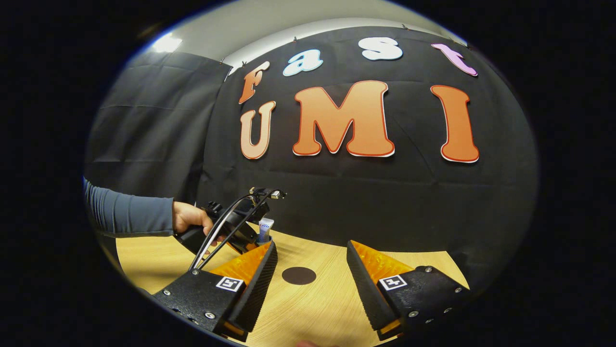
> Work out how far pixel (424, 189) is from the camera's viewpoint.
It's 35.0 cm away.
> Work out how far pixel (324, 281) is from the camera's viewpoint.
It's 31.5 cm away.
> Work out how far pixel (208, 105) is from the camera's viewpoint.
It's 80.7 cm away.
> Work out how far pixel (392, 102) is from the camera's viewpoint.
It's 36.8 cm away.
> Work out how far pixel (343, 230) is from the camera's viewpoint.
It's 50.4 cm away.
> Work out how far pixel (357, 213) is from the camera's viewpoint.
It's 47.3 cm away.
